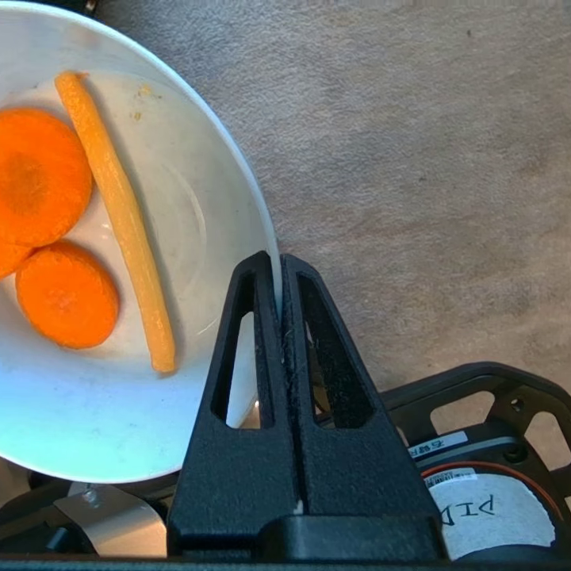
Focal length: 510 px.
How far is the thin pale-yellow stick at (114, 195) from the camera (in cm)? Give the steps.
Physical span ≈ 9.5 cm
Edges: (72, 72), (175, 370)
Span in the image = √((175 − 72)² + (370 − 72)²) = 315 px
Depth = focal length × physical span / span in the image = 510 × 9.5 / 315 = 15.4 cm
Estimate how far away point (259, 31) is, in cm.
68.4
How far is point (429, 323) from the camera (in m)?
0.783
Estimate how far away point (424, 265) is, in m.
0.756
